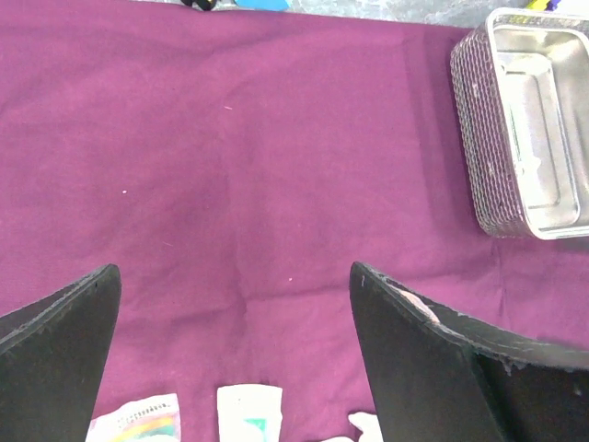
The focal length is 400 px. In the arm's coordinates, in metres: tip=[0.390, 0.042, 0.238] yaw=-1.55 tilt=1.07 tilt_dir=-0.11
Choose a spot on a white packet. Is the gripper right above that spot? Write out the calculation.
White packet: pixel (249, 401)
Going straight down, the gripper lands at: (180, 284)
Offset right in the picture ≈ 0.064 m
Offset up in the picture ≈ -0.104 m
Picture right, in the arm's axes = (cos(yaw), sin(yaw)) = (cos(-1.55), sin(-1.55)) = (0.021, -1.000)
Picture up, in the arm's axes = (-sin(yaw), cos(yaw)) = (1.000, 0.021)
Move = offset right * picture right + offset up * picture up = 0.064 * (0.021, -1.000) + (-0.104) * (1.000, 0.021) = (-0.103, -0.066) m
Target = tip + move = (0.390, 0.042) + (-0.103, -0.066) = (0.287, -0.024) m
Distance to move = sqrt((-0.103)^2 + (-0.066)^2) = 0.122 m
Lined up (within 0.02 m)? 0.122 >= 0.02, so no
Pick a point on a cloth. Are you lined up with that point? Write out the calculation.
Cloth: pixel (219, 151)
Going straight down, the gripper lands at: (180, 284)
Offset right in the picture ≈ 0.035 m
Offset up in the picture ≈ 0.128 m
Picture right, in the arm's axes = (cos(yaw), sin(yaw)) = (cos(-1.55), sin(-1.55)) = (0.021, -1.000)
Picture up, in the arm's axes = (-sin(yaw), cos(yaw)) = (1.000, 0.021)
Move = offset right * picture right + offset up * picture up = 0.035 * (0.021, -1.000) + 0.128 * (1.000, 0.021) = (0.129, -0.032) m
Target = tip + move = (0.390, 0.042) + (0.129, -0.032) = (0.519, 0.010) m
Distance to move = sqrt(0.129^2 + (-0.032)^2) = 0.133 m
Lined up (within 0.02 m)? 0.133 >= 0.02, so no
